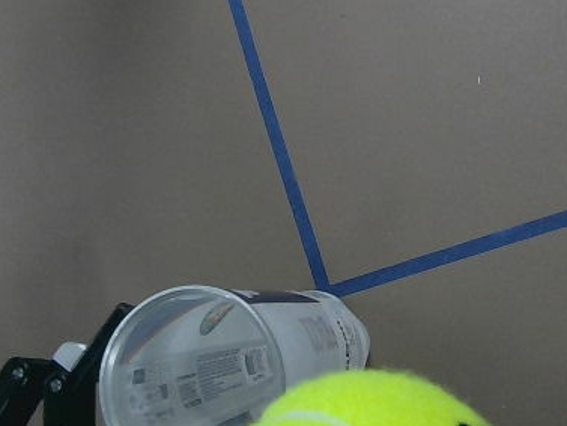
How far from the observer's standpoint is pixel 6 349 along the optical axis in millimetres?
550

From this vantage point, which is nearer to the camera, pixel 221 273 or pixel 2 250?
pixel 221 273

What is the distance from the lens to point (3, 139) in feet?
1.89

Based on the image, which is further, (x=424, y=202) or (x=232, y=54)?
(x=232, y=54)

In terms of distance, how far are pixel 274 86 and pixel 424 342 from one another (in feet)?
0.69

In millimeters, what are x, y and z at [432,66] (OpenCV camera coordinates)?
(102, -100, 473)

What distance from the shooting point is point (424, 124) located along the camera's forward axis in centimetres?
47.0

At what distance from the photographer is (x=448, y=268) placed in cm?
45.3

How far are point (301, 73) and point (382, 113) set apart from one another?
0.07 metres

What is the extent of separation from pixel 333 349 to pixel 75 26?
362 mm

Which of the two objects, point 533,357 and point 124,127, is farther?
point 124,127

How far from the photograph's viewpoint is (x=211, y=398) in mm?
333

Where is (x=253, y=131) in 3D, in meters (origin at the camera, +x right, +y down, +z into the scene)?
(-0.022, -0.059, 0.508)

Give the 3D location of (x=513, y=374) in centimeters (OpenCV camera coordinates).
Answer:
(14.4, 10.0, 43.3)

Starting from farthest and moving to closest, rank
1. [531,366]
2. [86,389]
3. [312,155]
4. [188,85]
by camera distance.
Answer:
[188,85], [312,155], [531,366], [86,389]

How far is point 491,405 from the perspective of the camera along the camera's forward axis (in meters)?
0.43

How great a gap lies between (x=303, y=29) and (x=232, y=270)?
182mm

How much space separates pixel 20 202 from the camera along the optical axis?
0.56m

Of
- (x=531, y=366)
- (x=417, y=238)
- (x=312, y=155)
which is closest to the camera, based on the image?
(x=531, y=366)

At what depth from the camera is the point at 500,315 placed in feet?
1.44

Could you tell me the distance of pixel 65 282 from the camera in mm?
541

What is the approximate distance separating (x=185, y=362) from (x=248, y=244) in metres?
0.18

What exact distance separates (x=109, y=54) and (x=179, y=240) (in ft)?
0.53
